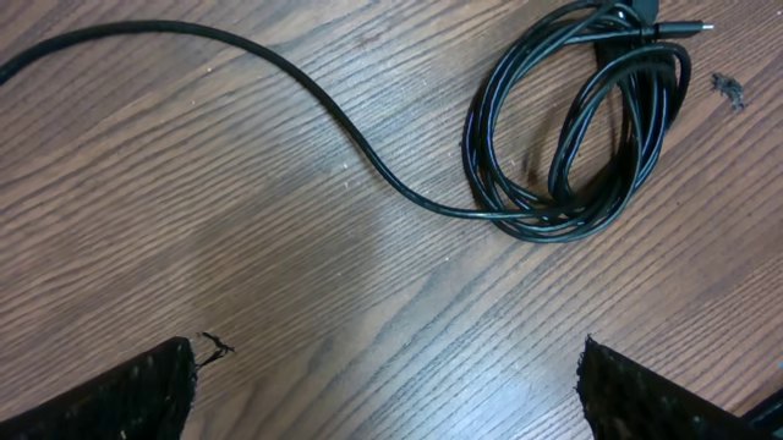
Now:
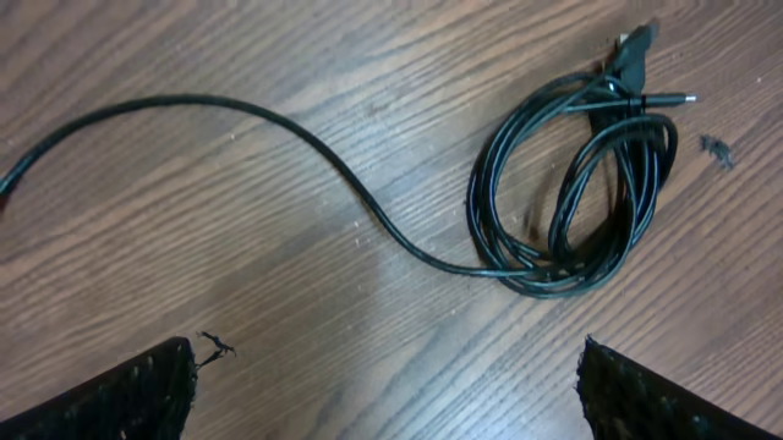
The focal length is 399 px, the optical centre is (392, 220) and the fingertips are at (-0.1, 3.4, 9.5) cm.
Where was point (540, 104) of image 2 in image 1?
[543, 34]
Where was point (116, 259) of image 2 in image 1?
[89, 203]
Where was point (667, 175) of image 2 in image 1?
[675, 115]
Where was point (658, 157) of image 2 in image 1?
[668, 93]
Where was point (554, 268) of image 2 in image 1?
[553, 212]
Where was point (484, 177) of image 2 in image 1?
[481, 116]
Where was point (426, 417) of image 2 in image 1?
[418, 364]
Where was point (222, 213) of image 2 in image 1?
[200, 154]
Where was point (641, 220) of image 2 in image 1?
[645, 163]
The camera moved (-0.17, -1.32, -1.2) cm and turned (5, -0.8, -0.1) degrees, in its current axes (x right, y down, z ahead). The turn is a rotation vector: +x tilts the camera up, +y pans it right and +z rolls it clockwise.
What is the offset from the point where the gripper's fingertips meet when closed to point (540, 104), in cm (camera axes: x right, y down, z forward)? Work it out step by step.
Match in image 1: (543, 34)
Lens distortion: small
Without the rotation = (543, 34) rotated by (-5, 0.8, 0.1) degrees = (544, 74)
Disparity in y = 74 - 104 = -30 px
Pixels from centre = 74 - 220 = -146 px
Depth = (focal length * move down - pixels from centre * move ahead) / disparity = (399 * (-1.32) - (-146) * (-1.2)) / (-30) = (-526.68 - 175.2) / (-30) = -701.88 / (-30) = 23.4 cm
Right of the camera = (x - centre x) * depth / focal length = (540 - 392) * 23.4 / 399 = 8.7 cm
Down from the camera = (y - centre y) * depth / focal length = (104 - 220) * 23.4 / 399 = -6.8 cm
Offset = (right, down, depth) - fingertips = (8.7, -6.8, 23.4) - (-0.1, 3.4, 9.5) = (8.8, -10.2, 13.9) cm
If I closed now, would that point be between the fingertips? no
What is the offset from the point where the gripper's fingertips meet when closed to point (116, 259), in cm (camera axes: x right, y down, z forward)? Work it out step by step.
Match in image 1: (89, 203)
Lens distortion: small
Without the rotation = (89, 203) rotated by (-5, 0.8, 0.1) degrees = (98, 237)
Disparity in y = 237 - 259 = -22 px
Pixels from centre = 237 - 220 = 17 px
Depth = (focal length * move down - pixels from centre * move ahead) / disparity = (399 * (-1.32) - 17 * (-1.2)) / (-22) = (-526.68 - (-20.4)) / (-22) = -506.28 / (-22) = 23.0 cm
Right of the camera ≈ -16.1 cm
Down from the camera ≈ 2.3 cm
Offset = (right, down, depth) - fingertips = (-16.1, 2.3, 23.0) - (-0.1, 3.4, 9.5) = (-16.0, -1.1, 13.5) cm
If I closed now, would that point be between the fingertips? no
